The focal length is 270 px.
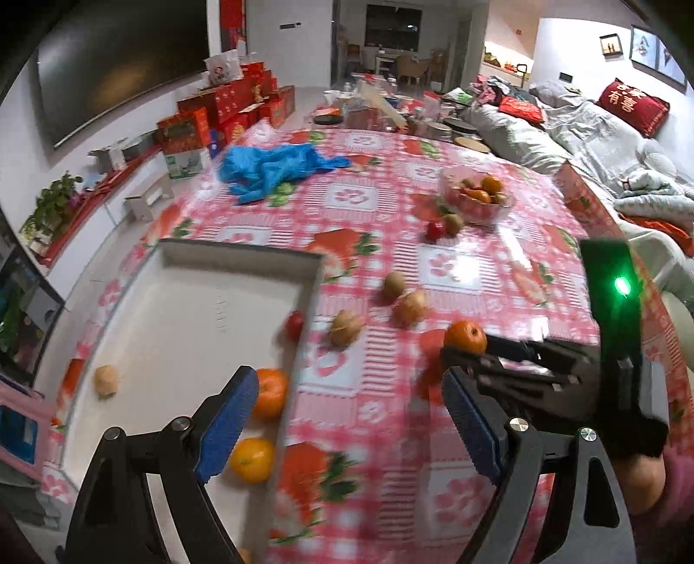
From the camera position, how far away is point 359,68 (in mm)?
3665

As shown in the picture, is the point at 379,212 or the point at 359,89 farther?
the point at 359,89

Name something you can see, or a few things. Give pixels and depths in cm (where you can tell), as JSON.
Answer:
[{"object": "white tray", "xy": [195, 312], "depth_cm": 23.8}, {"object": "pale walnut", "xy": [106, 379]}, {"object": "kiwi", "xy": [453, 221], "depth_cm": 31.9}, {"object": "cherry tomato", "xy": [295, 323], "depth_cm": 21.9}]

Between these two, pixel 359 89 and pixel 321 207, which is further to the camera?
pixel 359 89

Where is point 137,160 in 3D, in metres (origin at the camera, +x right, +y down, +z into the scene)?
(-1.358, -0.876, 1.141)

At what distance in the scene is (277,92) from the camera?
6.568 feet

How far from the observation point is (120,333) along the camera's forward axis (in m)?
0.205

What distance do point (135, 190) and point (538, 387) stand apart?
6.180 feet

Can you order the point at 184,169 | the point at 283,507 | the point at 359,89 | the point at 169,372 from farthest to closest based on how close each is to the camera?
the point at 184,169 → the point at 359,89 → the point at 169,372 → the point at 283,507

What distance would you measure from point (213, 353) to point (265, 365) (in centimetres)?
5.2

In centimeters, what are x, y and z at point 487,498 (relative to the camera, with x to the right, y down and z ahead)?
(11.1, 16.2, 14.8)

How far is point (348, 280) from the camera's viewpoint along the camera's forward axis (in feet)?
0.910

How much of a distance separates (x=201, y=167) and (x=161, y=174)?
294 mm

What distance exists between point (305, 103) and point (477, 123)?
2053 millimetres

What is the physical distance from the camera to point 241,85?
1555 mm

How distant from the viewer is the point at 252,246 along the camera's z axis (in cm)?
25.4

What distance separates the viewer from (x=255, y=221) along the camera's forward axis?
33.4cm

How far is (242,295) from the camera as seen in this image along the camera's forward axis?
0.833 feet
